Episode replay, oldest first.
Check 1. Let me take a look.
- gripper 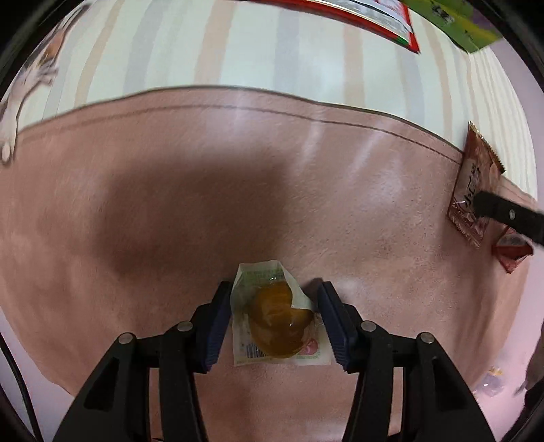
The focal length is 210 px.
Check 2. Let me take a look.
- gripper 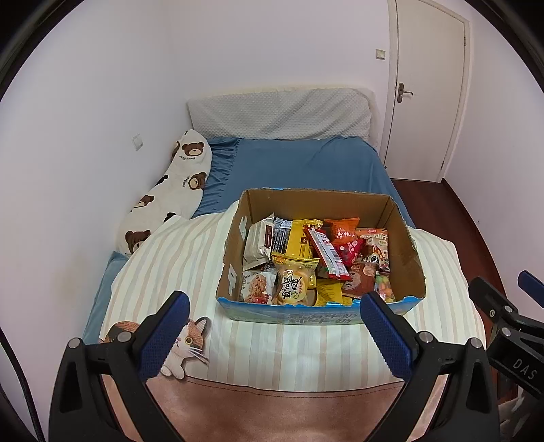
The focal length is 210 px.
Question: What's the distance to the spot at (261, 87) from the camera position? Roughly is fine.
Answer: roughly 58 in

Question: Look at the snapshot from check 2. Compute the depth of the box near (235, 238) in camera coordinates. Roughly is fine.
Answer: roughly 16 in

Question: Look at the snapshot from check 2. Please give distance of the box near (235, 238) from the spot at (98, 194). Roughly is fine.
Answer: roughly 35 in

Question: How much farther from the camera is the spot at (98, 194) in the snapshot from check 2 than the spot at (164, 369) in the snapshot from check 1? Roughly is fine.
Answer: 27 in

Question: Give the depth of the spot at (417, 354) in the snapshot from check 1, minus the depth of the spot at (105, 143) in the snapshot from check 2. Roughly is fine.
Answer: -28 in

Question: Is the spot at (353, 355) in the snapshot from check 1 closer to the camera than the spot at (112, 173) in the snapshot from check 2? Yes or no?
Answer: yes

